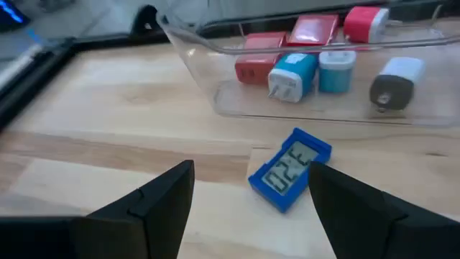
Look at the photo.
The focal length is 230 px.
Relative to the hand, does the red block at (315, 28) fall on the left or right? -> right
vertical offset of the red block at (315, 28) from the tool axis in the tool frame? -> up: 71mm
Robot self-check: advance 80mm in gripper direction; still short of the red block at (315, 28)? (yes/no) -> yes
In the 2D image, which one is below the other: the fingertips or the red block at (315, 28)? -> the fingertips
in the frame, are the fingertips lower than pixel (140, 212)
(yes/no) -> no
